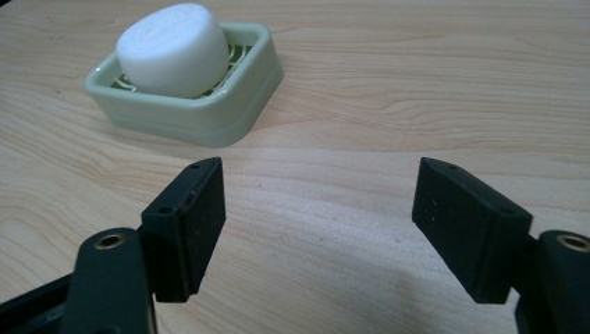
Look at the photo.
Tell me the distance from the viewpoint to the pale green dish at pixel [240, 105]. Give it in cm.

17.7 centimeters

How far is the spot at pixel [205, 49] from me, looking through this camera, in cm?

17.8 centimeters

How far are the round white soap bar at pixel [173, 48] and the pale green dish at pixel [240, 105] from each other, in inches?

1.9 inches

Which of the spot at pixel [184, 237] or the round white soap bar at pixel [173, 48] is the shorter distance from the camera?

The spot at pixel [184, 237]

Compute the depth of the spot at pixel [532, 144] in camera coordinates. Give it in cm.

14.7 centimeters

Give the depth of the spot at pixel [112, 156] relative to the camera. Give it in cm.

20.4 centimeters

